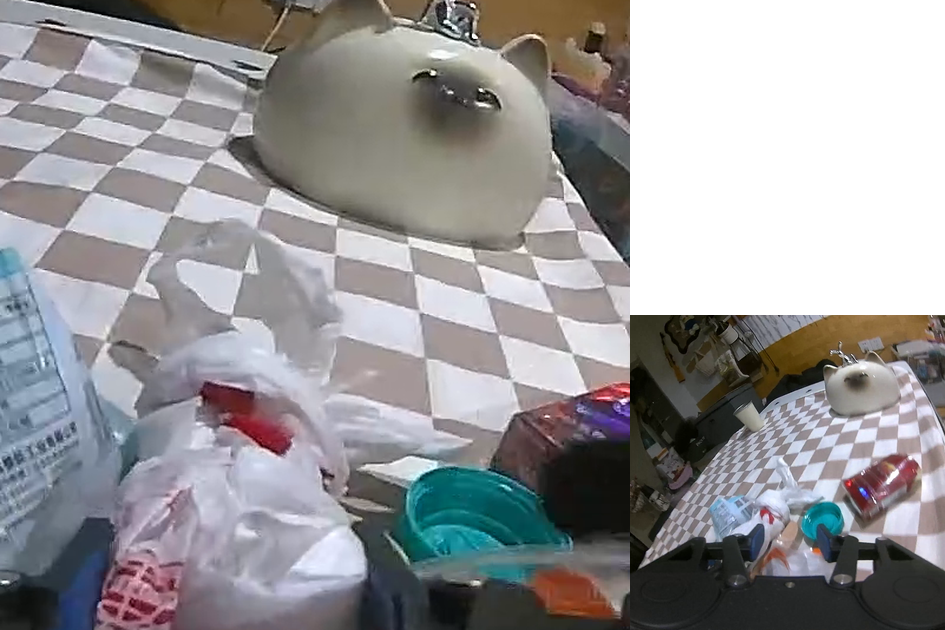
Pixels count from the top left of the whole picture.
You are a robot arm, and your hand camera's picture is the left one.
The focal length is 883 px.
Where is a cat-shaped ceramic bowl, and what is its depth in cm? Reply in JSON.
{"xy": [409, 134], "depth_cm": 45.0}
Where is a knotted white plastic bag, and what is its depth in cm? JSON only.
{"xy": [235, 538], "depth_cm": 12.3}
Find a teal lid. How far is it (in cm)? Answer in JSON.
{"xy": [481, 514], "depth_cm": 24.8}
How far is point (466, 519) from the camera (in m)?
0.246
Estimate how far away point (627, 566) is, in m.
0.155
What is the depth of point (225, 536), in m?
0.123
